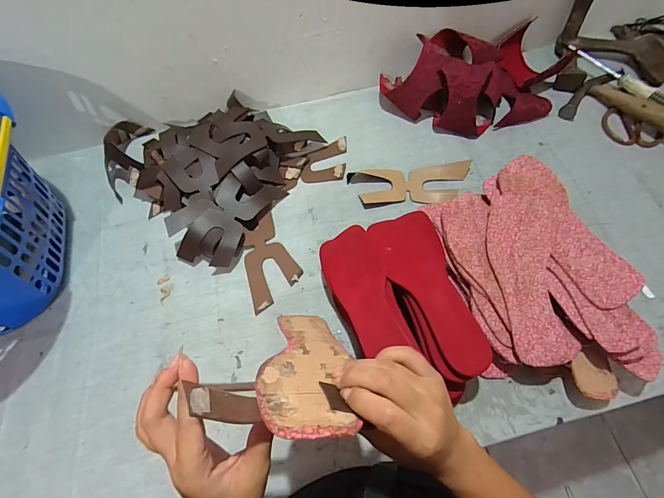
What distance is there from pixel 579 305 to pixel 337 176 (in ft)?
1.37

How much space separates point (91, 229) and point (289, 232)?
35.0 cm

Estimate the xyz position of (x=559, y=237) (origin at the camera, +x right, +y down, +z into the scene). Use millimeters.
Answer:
(311, -16, 462)

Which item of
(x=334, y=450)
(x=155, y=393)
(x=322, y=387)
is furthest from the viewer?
(x=334, y=450)

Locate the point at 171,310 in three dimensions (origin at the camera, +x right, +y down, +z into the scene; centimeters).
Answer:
(-24.8, 9.6, 53.3)

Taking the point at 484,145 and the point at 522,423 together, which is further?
the point at 484,145

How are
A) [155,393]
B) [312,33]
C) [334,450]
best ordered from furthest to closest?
[312,33]
[334,450]
[155,393]

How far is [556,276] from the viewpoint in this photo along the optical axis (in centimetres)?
45.0

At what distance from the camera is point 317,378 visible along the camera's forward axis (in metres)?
0.26

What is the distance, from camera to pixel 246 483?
22.8 centimetres

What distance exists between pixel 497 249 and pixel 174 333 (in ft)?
1.60

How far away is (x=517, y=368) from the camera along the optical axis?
46.3cm

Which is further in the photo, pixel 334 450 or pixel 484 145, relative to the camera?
pixel 484 145

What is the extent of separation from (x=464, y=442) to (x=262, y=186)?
1.582ft

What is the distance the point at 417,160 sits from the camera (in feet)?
2.13

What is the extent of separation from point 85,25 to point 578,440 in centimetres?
156.2

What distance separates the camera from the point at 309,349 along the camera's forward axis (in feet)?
1.03

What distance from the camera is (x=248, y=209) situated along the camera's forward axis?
22.65 inches

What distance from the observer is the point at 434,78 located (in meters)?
0.62

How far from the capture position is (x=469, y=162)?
0.61 metres

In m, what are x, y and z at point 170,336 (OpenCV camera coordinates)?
(-0.241, 0.132, 0.514)

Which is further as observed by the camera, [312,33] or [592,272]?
[312,33]

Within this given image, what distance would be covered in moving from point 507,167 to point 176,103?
1.959 feet
